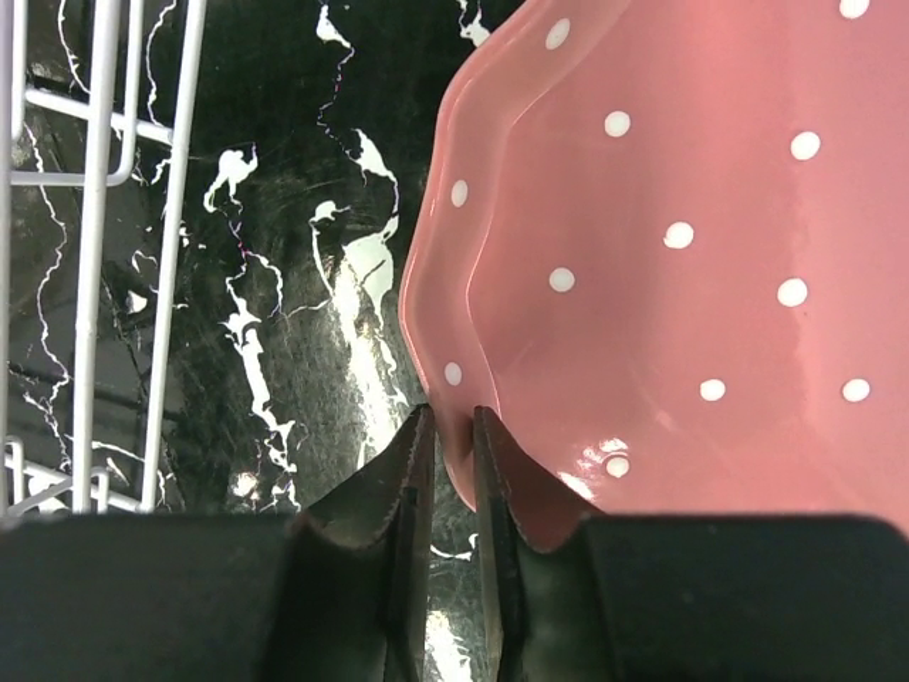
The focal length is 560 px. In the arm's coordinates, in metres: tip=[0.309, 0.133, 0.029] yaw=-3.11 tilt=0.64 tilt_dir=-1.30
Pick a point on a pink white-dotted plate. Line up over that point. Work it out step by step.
Pink white-dotted plate: pixel (682, 242)
Going straight down, the gripper lands at: (453, 419)
Offset right in the picture ≈ 0.057 m
Offset up in the picture ≈ 0.046 m
Picture right, in the arm's axes = (cos(yaw), sin(yaw)) = (cos(-3.11), sin(-3.11)) = (-1.000, -0.032)
Picture up, in the arm's axes = (-sin(yaw), cos(yaw)) = (0.032, -1.000)
Move = offset right × picture right + offset up × picture up = 0.057 × (-1.000, -0.032) + 0.046 × (0.032, -1.000) = (-0.056, -0.048) m
New position = tip + move = (0.309, 0.133) + (-0.056, -0.048) = (0.253, 0.085) m
Distance to move = √((-0.056)² + (-0.048)²) = 0.074 m
Already lined up (within 0.02 m)? 0.074 ≥ 0.02, so no
